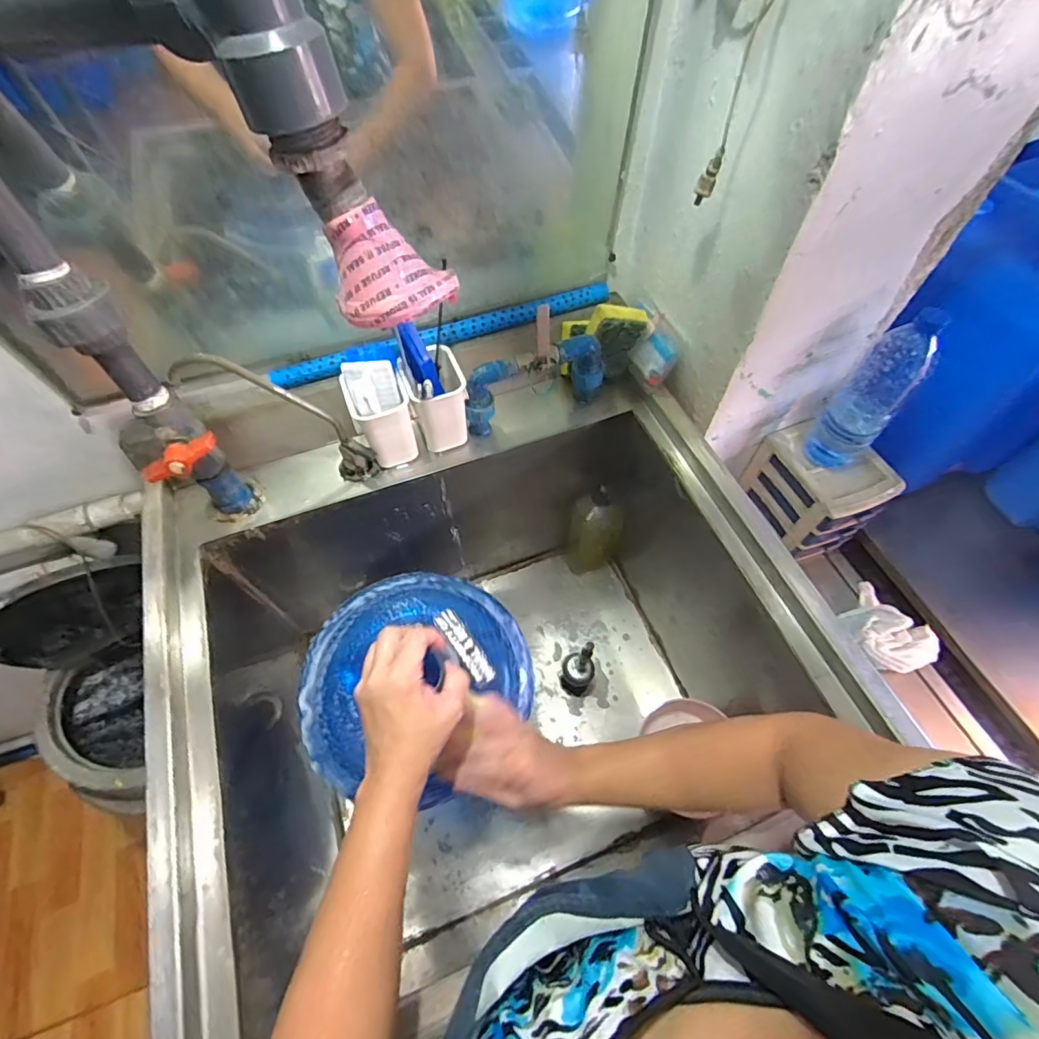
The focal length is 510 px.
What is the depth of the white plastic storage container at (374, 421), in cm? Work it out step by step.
Edge pixels: (363, 362), (399, 467)
True size ≈ 14.5 cm
Apparent size = √((399 - 363)² + (467 - 362)²) = 111 px
Depth = focal length × true size / apparent size = 510 × 14.5 / 111 = 66.6 cm
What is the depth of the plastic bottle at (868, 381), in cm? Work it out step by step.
Edge pixels: (942, 310), (814, 466)
True size ≈ 27.1 cm
Apparent size = √((942 - 814)² + (466 - 310)²) = 202 px
Depth = focal length × true size / apparent size = 510 × 27.1 / 202 = 68.4 cm
